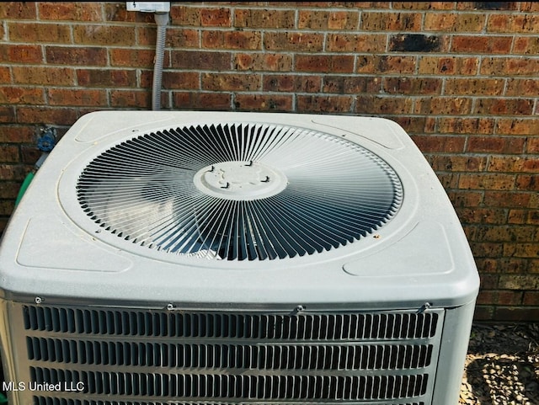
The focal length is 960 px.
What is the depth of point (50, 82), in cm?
291.2
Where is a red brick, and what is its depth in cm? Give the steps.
Location: (39, 33)
Opposite edges: (8, 31), (70, 34)
Size in the image = √((70 − 8)² + (34 − 31)²) = 62 px
True size ≈ 18.1 cm
Distance from the camera = focal length × true size / size in the image = 960 × 18.1 / 62 = 280.3 cm
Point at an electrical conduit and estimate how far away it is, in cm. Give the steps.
Location: (159, 59)
Opposite edges: (155, 110), (162, 13)
Size in the image = √((162 − 155)² + (110 − 13)²) = 97 px
True size ≈ 28.5 cm
Distance from the camera = focal length × true size / size in the image = 960 × 28.5 / 97 = 282.1 cm
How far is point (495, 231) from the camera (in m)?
3.190
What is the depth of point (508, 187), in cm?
312.3
